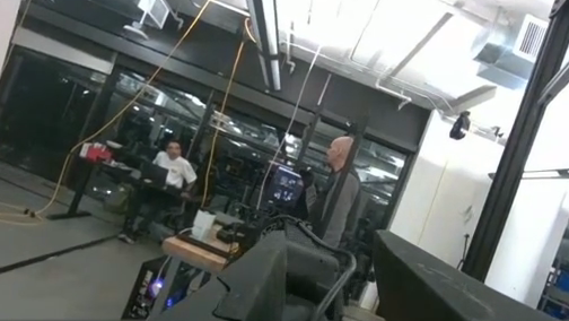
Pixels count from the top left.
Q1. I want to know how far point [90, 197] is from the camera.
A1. 498.9 cm

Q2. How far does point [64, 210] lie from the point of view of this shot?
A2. 461.4 cm

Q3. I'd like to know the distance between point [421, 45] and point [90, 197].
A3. 448.5 cm

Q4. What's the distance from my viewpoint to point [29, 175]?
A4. 487.9 cm

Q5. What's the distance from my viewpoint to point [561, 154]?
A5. 329.0 cm

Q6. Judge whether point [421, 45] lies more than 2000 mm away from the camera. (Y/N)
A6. Y

